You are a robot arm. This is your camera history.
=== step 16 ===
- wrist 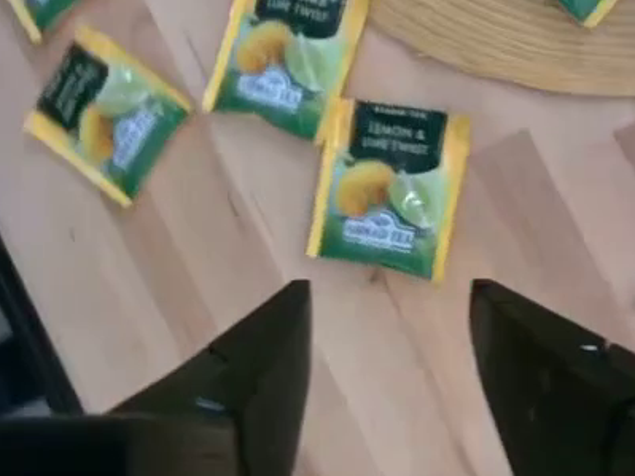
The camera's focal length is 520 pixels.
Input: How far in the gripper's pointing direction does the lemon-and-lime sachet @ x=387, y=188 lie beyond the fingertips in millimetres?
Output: 131
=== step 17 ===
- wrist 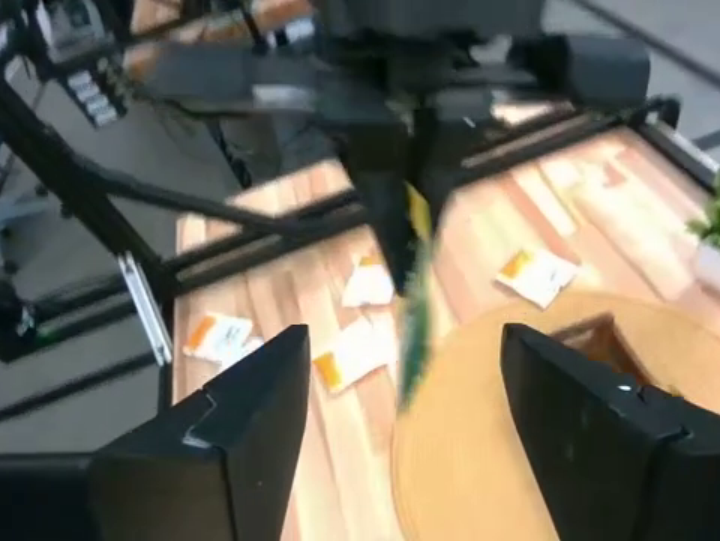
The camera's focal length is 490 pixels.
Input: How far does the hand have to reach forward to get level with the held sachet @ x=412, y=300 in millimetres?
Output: 77
